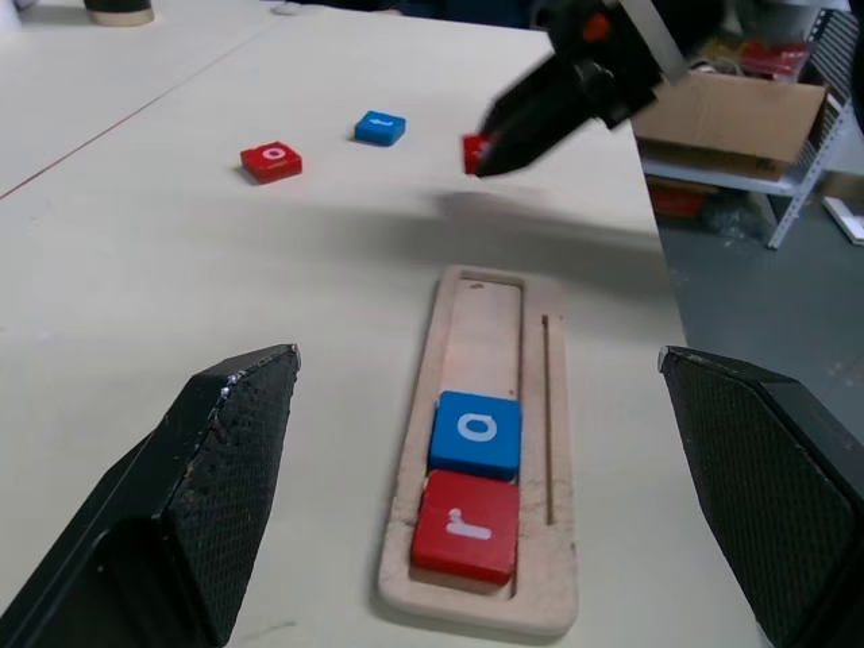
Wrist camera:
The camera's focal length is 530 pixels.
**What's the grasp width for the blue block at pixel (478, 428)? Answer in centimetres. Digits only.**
3.1

